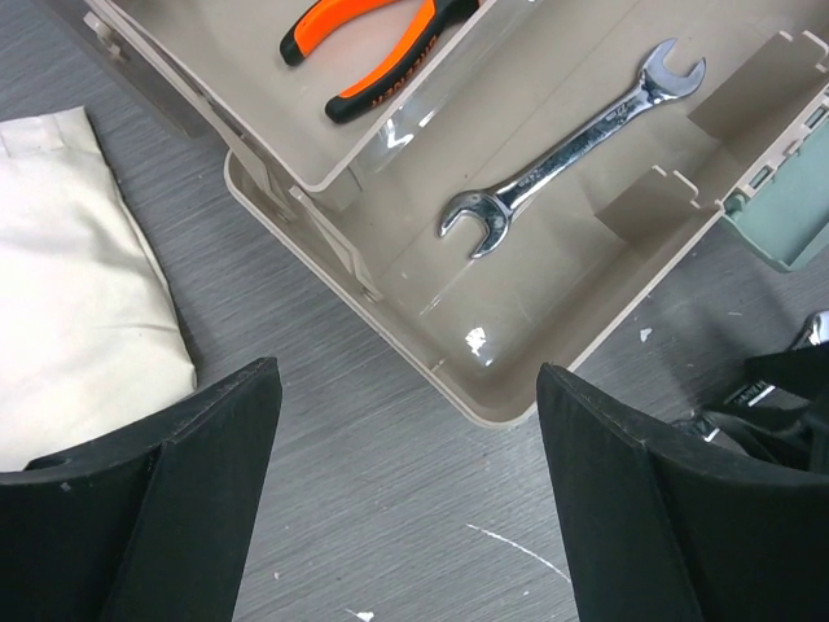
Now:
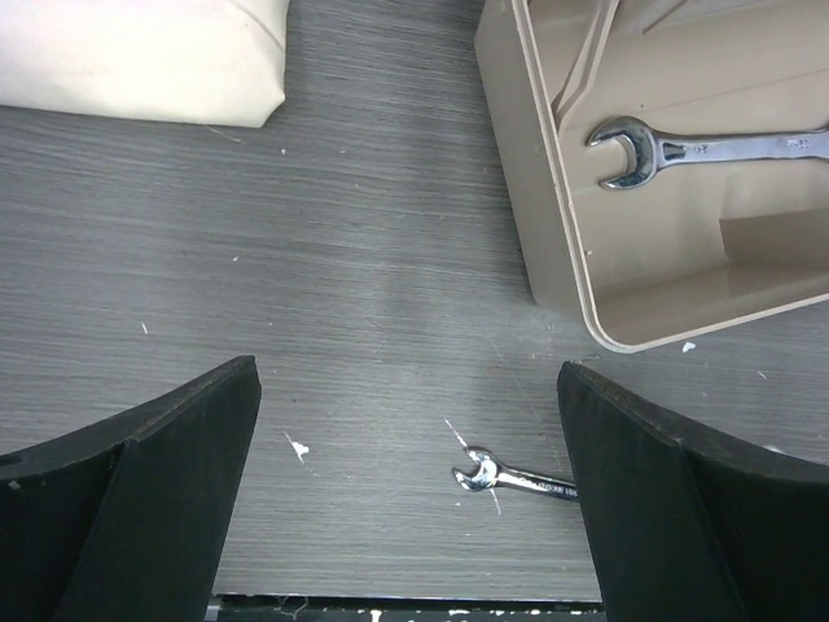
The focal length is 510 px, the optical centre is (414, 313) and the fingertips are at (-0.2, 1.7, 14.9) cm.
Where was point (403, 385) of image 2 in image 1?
[416, 516]
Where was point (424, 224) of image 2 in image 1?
[355, 379]
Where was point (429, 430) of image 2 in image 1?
[461, 542]
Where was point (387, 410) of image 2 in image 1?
[416, 544]
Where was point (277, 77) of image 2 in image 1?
[181, 353]
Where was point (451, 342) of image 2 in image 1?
[434, 458]
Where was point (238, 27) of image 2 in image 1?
[136, 339]
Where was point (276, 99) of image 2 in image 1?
[188, 369]
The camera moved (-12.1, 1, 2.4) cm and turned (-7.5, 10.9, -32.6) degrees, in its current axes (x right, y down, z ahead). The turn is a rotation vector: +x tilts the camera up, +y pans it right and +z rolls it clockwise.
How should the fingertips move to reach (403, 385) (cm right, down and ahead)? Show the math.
Same point in image 1: (416, 516)
Lens distortion: small
Without the rotation = (416, 516) rotated by (7.5, -10.9, 32.6) degrees = (233, 394)
Shift in x = 233 - 403 = -170 px
Pixels from centre = 233 - 414 = -181 px
Depth = (focal length * move right - pixels from centre * move ahead) / shift = (510 * (-12.1) - (-181) * 2.4) / (-170) = (-6171 - (-434.4)) / (-170) = -5736.6 / (-170) = 33.7 cm
Right of the camera = (x - centre x) * depth / focal length = (403 - 414) * 33.7 / 510 = -0.7 cm
Down from the camera = (y - centre y) * depth / focal length = (385 - 313) * 33.7 / 510 = 4.8 cm
From the fingertips = (right, down, depth) - fingertips = (-0.7, 4.8, 33.7) - (-0.2, 1.7, 14.9) = (-0.5, 3.1, 18.8) cm
If I closed now, would that point be between the fingertips? no
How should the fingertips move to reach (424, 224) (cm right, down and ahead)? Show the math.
Same point in image 1: (355, 379)
Lens distortion: small
Without the rotation = (355, 379) rotated by (7.5, -10.9, 32.6) degrees = (250, 245)
Shift in x = 250 - 424 = -174 px
Pixels from centre = 250 - 414 = -164 px
Depth = (focal length * move right - pixels from centre * move ahead) / shift = (510 * (-12.1) - (-164) * 2.4) / (-174) = (-6171 - (-393.6)) / (-174) = -5777.4 / (-174) = 33.2 cm
Right of the camera = (x - centre x) * depth / focal length = (424 - 414) * 33.2 / 510 = 0.7 cm
Down from the camera = (y - centre y) * depth / focal length = (224 - 313) * 33.2 / 510 = -5.8 cm
From the fingertips = (right, down, depth) - fingertips = (0.7, -5.8, 33.2) - (-0.2, 1.7, 14.9) = (0.9, -7.5, 18.3) cm
If I closed now, would that point be between the fingertips? no
